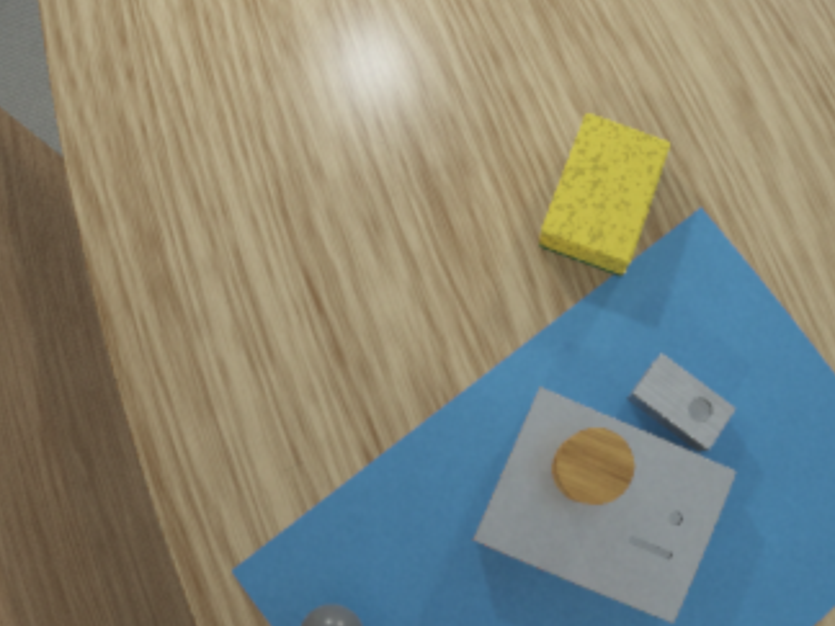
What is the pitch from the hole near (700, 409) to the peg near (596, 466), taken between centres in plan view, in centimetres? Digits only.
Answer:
8
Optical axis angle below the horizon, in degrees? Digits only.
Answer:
76
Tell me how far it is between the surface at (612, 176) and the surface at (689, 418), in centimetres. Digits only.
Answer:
17
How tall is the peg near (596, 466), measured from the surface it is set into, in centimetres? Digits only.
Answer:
5
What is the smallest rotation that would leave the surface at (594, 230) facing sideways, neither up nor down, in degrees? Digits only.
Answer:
90
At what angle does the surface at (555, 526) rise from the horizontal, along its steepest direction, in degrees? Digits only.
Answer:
0
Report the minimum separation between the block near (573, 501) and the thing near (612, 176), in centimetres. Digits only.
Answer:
9
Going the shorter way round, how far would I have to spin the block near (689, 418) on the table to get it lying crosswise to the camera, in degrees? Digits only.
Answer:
37
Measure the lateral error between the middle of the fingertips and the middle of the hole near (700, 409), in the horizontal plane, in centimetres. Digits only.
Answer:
16
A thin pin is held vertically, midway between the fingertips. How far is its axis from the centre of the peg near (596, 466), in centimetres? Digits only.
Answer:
8
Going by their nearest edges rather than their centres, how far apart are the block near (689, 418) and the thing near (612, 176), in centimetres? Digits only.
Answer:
6
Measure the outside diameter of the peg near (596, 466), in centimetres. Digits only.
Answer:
4
